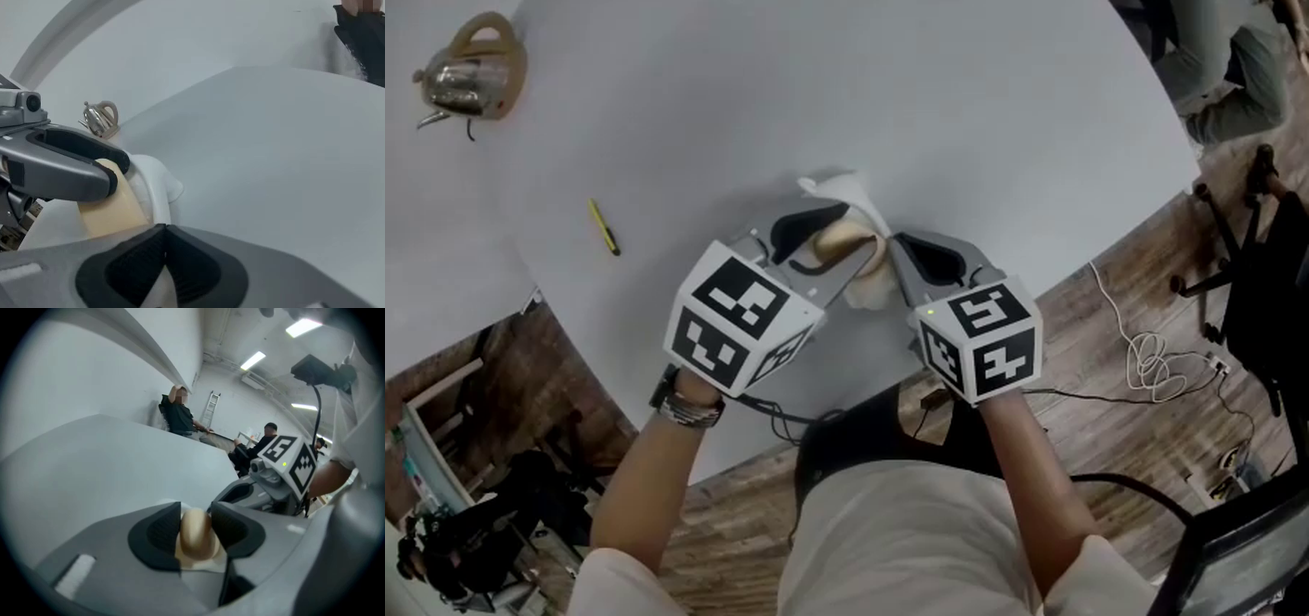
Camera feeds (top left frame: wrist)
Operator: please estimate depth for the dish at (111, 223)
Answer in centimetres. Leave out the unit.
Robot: 10.3
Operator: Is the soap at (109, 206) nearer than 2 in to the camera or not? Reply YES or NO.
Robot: NO
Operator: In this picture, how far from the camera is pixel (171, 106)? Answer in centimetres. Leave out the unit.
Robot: 55.2
